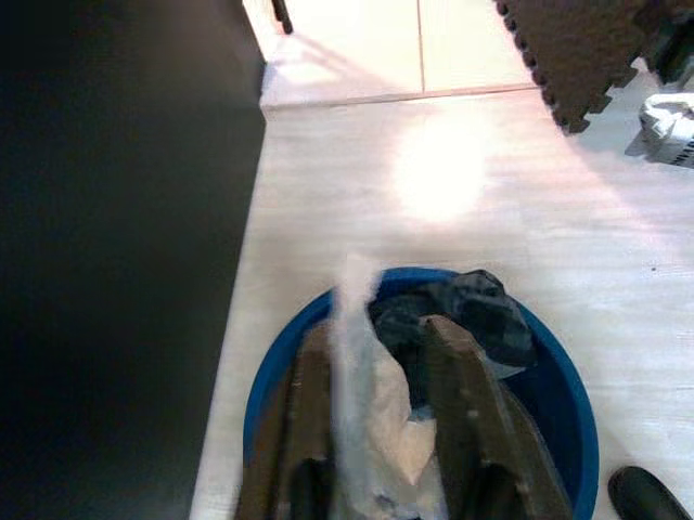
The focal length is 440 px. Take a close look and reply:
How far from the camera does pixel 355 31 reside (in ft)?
3.236

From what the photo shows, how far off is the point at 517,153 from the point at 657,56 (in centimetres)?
32.3

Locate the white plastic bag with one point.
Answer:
[358, 369]

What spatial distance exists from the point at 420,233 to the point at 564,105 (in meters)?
0.349

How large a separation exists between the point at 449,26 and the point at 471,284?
78.3cm

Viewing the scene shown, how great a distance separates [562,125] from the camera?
80.6 centimetres

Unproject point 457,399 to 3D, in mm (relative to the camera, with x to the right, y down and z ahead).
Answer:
(18, 24, 78)

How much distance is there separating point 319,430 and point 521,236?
72.0 centimetres

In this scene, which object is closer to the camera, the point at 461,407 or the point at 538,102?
the point at 461,407

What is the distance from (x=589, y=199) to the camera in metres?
0.742

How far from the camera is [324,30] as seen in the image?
1.000m

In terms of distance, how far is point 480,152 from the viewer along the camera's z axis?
31.86 inches

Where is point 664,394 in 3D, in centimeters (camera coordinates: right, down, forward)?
(42.1, 18.1, 60.2)

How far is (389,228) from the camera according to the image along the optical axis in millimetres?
767

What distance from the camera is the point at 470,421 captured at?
0.072 meters

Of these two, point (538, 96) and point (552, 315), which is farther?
point (538, 96)

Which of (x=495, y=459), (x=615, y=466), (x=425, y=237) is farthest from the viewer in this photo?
(x=425, y=237)

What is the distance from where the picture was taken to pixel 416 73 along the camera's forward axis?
35.78 inches
